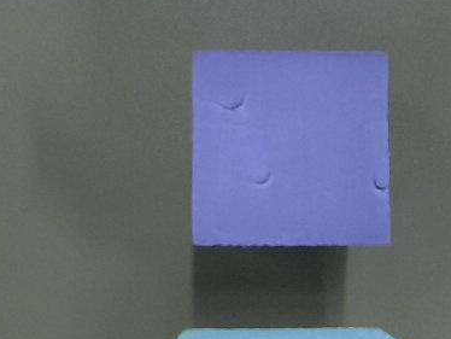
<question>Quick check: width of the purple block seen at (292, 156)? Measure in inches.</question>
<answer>2.3 in</answer>
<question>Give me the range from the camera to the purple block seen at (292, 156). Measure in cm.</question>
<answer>17.1 cm</answer>
